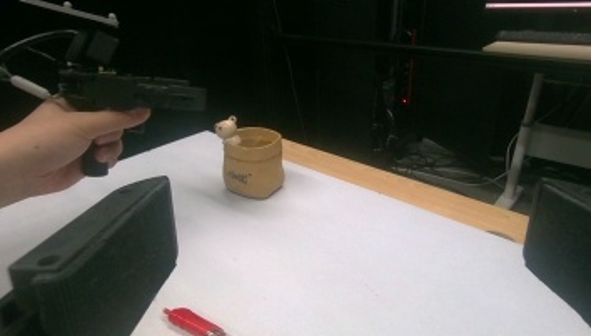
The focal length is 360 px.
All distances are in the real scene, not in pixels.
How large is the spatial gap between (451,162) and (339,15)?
1071mm

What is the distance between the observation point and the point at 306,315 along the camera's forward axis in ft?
1.035

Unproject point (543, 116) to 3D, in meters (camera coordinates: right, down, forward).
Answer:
(1.207, -0.252, 1.707)

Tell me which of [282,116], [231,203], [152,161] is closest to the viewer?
[231,203]

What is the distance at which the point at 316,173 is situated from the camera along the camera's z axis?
559mm

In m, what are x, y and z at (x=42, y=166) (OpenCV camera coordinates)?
(-0.226, -0.001, 0.331)

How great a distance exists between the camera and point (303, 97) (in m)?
1.658

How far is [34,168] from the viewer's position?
32.7cm

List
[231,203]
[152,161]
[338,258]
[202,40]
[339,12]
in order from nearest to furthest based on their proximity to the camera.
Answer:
[338,258] < [231,203] < [152,161] < [202,40] < [339,12]

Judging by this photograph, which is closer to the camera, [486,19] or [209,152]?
[209,152]

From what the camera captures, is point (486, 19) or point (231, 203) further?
point (486, 19)

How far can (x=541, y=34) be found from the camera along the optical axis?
4.160 ft

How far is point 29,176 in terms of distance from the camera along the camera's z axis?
32.8 cm

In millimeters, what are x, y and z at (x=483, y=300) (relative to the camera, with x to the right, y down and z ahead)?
(170, 119, 320)

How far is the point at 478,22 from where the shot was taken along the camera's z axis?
1.744 meters

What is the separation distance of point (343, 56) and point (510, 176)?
91.7 cm

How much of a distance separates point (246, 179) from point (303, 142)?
1.286m

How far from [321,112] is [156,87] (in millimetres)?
1369

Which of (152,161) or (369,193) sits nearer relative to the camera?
(369,193)

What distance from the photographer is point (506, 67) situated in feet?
3.228

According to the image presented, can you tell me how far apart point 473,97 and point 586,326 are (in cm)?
164.2

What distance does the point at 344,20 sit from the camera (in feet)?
4.976

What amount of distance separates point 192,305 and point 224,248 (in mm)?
81
